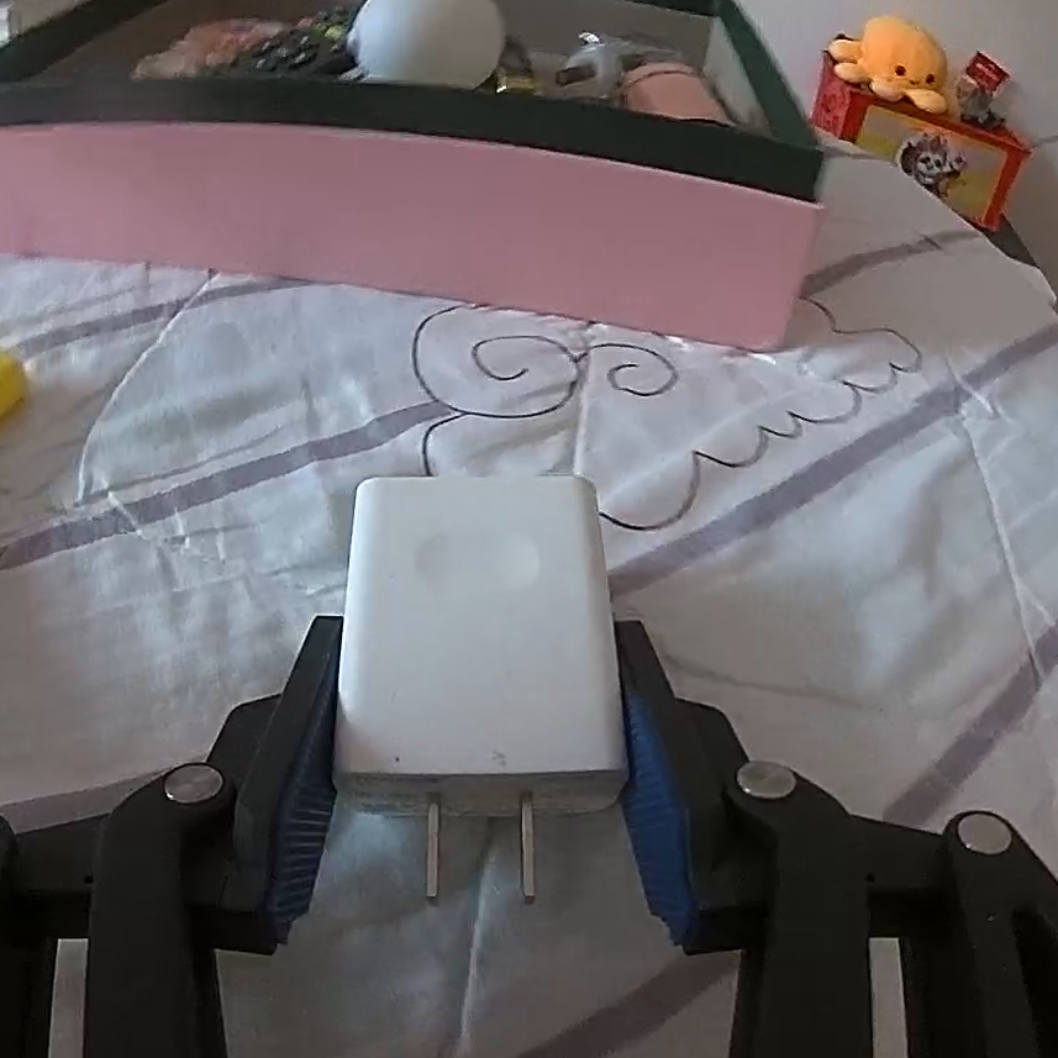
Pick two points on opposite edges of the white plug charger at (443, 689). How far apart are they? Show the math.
Real size: about 3.8 cm
Edges: (338, 689), (620, 689)
Apparent size = 620 - 338 = 282 px
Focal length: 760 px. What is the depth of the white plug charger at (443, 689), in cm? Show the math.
Distance = focal length * real size / apparent size = 760 * 3.8 / 282 = 10.2 cm
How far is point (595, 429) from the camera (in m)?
0.167
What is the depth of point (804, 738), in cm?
11.6
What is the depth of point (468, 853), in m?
0.103
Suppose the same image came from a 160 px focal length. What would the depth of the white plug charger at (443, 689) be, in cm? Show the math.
Distance = focal length * real size / apparent size = 160 * 3.8 / 282 = 2.2 cm
